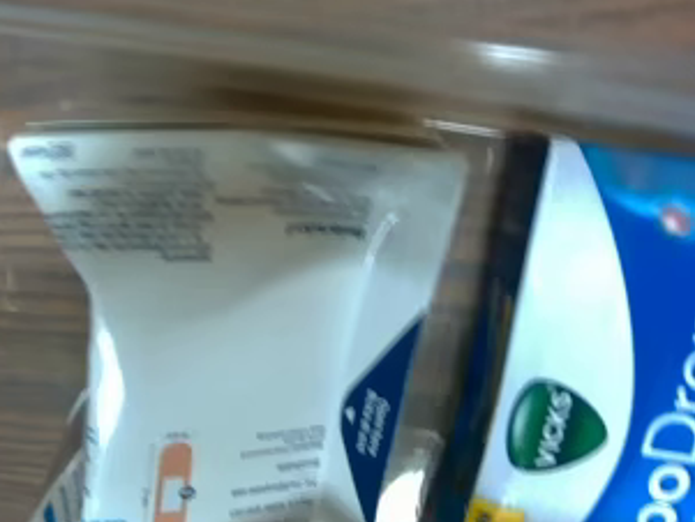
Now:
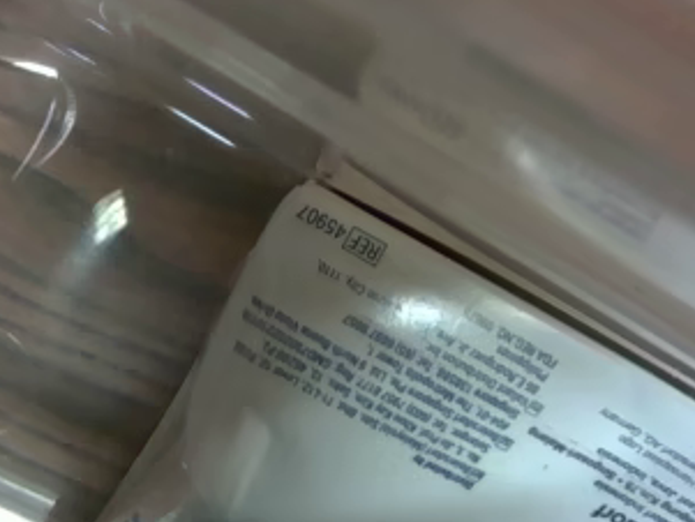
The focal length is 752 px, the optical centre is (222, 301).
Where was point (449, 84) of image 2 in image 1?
out of view
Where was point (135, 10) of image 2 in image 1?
out of view
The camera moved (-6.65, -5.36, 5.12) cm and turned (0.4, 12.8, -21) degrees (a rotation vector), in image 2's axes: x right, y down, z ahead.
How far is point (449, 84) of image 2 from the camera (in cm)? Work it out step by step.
In image 1: out of view, so can't triangulate
Estimated depth ≈ 11.6 cm
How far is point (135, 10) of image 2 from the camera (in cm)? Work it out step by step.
In image 1: out of view, so can't triangulate
Estimated depth ≈ 11.7 cm
